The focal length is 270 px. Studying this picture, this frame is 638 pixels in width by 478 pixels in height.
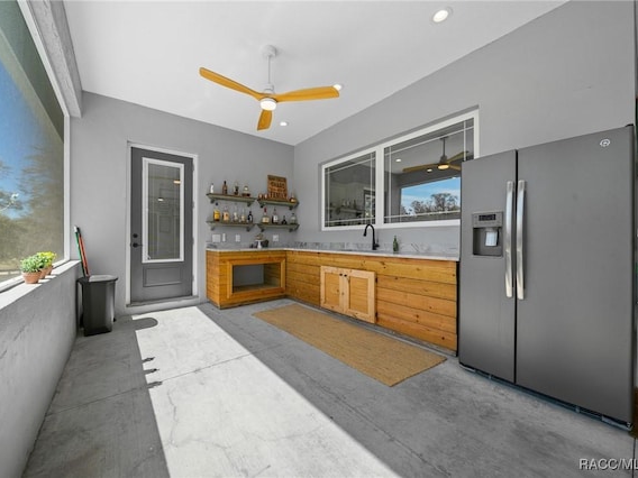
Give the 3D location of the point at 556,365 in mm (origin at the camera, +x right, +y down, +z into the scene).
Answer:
(1583, 847, 1887)

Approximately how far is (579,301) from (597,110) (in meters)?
1.56

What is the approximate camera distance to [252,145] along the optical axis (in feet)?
16.4

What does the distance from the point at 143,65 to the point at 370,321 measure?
4.01 metres

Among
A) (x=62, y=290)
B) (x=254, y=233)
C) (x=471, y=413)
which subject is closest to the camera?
(x=471, y=413)

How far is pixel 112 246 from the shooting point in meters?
3.58

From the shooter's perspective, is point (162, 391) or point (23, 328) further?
point (162, 391)

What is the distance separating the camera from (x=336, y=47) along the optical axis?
2.80 meters

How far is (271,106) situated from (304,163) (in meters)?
2.52

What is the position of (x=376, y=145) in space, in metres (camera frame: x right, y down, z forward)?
(0.86, -1.43, 4.09)

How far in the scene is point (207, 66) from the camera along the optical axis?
300cm

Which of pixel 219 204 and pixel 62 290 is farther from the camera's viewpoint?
pixel 219 204

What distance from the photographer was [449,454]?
142 cm

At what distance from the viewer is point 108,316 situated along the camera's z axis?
117 inches

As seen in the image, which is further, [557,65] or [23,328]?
[557,65]

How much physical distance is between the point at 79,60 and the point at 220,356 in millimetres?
3591

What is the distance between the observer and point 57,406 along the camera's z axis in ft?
5.36

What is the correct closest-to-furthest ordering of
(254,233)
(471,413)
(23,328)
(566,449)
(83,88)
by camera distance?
(23,328), (566,449), (471,413), (83,88), (254,233)

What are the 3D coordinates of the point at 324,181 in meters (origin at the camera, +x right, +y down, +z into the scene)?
(0.07, -1.10, 5.04)

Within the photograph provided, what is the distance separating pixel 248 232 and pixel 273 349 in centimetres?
280

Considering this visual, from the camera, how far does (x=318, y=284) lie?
405 centimetres

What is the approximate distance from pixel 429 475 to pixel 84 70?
485cm

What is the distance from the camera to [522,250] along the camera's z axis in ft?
6.64
